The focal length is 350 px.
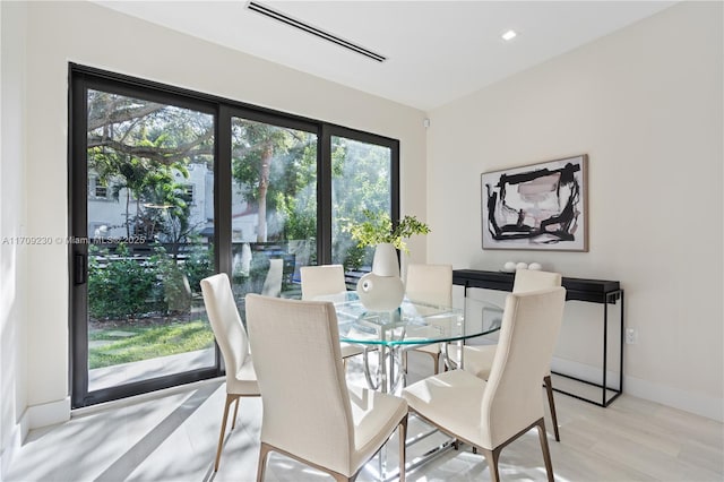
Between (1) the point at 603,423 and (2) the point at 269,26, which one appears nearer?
(1) the point at 603,423

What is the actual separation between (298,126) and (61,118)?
179 cm

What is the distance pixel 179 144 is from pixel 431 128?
289cm

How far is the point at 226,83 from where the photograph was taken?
2.94 metres

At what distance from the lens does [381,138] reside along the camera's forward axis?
4105 mm

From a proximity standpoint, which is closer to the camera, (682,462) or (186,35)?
(682,462)

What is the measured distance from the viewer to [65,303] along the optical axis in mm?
2307

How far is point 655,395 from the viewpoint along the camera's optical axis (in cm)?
258

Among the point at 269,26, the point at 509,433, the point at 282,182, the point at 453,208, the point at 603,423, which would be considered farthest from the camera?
the point at 453,208

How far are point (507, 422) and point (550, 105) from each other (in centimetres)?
289

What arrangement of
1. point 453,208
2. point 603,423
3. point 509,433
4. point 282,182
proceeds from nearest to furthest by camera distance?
point 509,433 → point 603,423 → point 282,182 → point 453,208

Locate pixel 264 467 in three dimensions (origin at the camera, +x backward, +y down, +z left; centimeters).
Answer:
(-137, 88, 38)

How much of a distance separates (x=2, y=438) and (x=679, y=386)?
4066 mm

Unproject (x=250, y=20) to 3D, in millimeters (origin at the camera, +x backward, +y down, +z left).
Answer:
(-2609, -1629, 825)

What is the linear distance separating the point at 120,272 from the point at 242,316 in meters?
1.07

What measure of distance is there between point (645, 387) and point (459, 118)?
305 cm

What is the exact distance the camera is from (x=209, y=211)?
297 cm

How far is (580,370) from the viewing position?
3.00 m

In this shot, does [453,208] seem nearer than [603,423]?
No

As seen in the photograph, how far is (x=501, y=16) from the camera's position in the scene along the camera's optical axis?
256 cm

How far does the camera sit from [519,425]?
1496mm

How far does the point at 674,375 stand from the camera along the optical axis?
2506 millimetres

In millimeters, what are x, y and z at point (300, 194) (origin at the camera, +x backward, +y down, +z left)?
(-3471, -462, 607)
